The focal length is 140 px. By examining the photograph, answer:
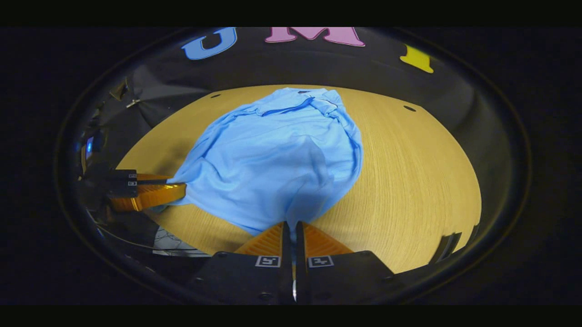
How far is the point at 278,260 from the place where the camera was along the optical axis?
0.227 ft

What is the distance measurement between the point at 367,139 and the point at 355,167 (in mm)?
110

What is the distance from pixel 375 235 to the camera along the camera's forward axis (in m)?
0.138

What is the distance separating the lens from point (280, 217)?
162 mm

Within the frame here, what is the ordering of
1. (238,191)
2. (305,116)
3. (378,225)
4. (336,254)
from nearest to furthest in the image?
(336,254)
(378,225)
(238,191)
(305,116)

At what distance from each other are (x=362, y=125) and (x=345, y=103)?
0.157 metres

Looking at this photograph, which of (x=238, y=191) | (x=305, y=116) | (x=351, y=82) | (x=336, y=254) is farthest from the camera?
(x=351, y=82)

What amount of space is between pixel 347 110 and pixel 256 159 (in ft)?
1.034

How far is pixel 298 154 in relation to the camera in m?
0.217

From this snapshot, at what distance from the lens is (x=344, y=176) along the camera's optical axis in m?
0.193

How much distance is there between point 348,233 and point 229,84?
2.991 ft

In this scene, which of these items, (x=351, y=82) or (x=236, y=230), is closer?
(x=236, y=230)

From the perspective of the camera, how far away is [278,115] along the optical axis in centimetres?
30.1

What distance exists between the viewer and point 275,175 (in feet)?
0.651

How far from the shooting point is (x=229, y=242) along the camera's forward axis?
0.146 meters

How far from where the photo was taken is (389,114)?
0.340 metres

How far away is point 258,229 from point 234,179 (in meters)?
0.096

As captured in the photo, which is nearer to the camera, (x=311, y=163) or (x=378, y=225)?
(x=378, y=225)

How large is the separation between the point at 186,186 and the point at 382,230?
328 millimetres

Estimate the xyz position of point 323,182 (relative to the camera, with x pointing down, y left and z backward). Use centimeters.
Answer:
(1.2, -4.4, -18.4)

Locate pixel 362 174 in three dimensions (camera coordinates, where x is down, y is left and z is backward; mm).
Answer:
(0, -114, -199)

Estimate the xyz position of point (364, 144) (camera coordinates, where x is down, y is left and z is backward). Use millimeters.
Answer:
(-69, -149, -242)

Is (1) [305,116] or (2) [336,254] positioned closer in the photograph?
(2) [336,254]
